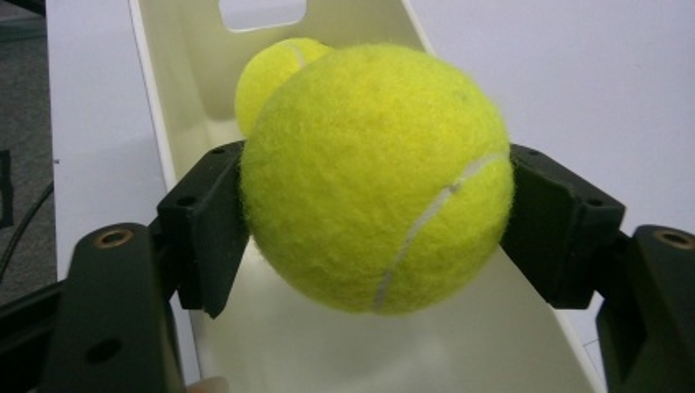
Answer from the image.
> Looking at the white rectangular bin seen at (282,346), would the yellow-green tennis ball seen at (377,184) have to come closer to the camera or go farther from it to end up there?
Farther
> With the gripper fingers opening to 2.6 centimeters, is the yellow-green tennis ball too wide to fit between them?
Yep
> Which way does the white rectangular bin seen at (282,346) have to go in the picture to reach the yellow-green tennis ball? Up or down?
Up
